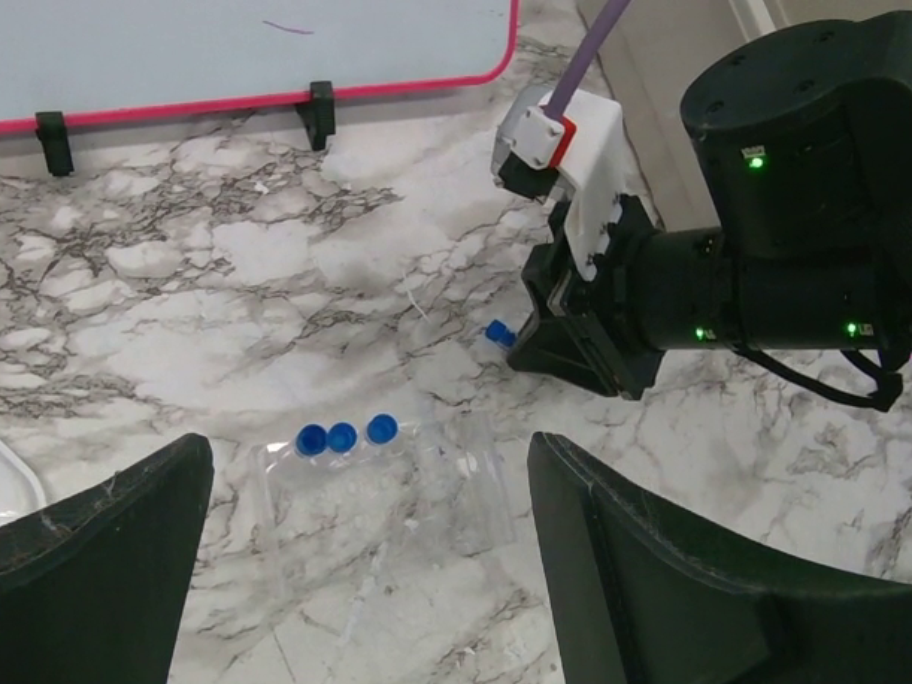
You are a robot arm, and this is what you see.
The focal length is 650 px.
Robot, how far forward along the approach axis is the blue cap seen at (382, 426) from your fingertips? 86 mm.
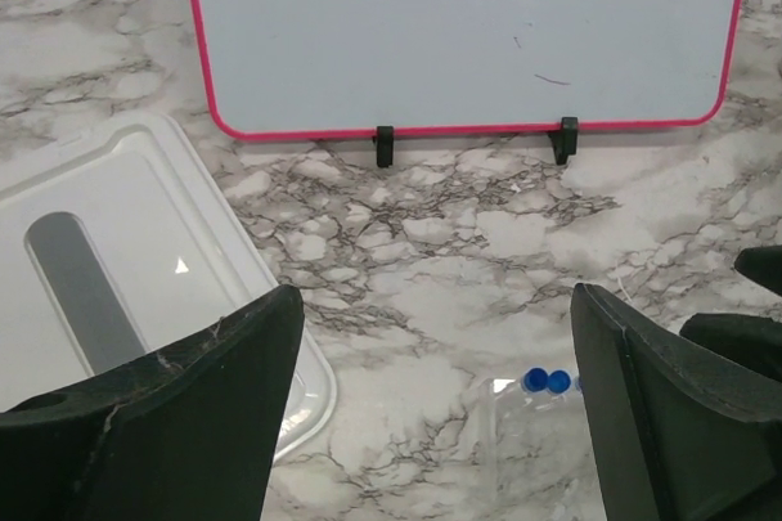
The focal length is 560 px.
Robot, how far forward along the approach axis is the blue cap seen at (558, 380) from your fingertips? 56 mm.
